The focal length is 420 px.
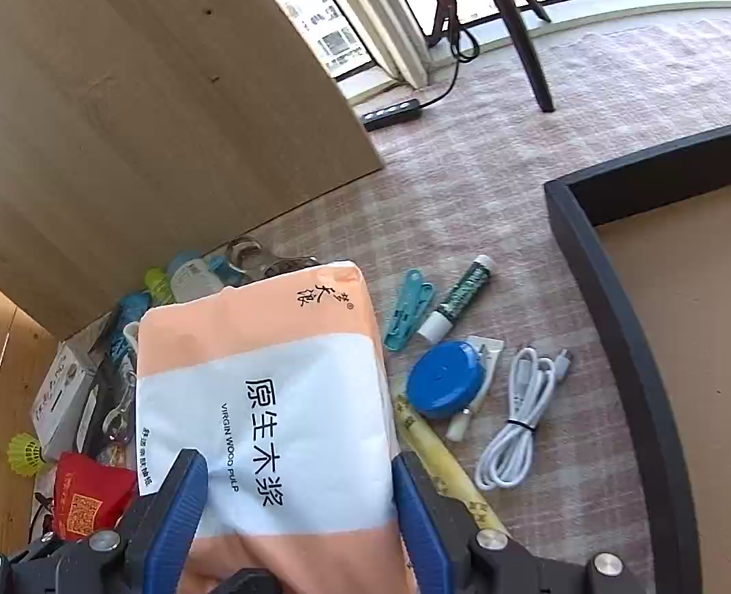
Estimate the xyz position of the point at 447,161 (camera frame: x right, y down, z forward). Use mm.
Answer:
(76, -122, 363)

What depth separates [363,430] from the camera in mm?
109

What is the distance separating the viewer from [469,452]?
237mm

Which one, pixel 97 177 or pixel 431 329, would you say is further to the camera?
pixel 97 177

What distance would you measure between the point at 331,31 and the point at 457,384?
0.39m

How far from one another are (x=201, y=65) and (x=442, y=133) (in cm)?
22.7

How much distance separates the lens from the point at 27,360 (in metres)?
0.49

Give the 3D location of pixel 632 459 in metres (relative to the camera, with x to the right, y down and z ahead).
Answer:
(0.157, 0.084, 0.192)

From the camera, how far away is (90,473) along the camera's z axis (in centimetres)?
29.6

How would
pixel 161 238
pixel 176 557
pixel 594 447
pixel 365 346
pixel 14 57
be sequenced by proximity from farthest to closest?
pixel 161 238
pixel 14 57
pixel 594 447
pixel 365 346
pixel 176 557

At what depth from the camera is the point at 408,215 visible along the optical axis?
0.35 m

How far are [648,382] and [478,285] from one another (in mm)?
136

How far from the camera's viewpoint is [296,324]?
4.75 inches

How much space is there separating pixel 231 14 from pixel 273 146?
12.8cm

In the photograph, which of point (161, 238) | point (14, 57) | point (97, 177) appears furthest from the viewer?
point (161, 238)

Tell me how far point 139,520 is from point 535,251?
28.4 centimetres

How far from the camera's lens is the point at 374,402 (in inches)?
4.40

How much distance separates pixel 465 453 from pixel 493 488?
1.15 inches

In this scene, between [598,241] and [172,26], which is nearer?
[598,241]

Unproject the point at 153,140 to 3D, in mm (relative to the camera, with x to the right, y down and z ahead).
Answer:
(-187, -152, 335)

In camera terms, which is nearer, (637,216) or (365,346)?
(365,346)

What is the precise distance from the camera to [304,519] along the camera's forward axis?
4.03 inches

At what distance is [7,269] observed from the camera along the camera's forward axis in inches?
16.60
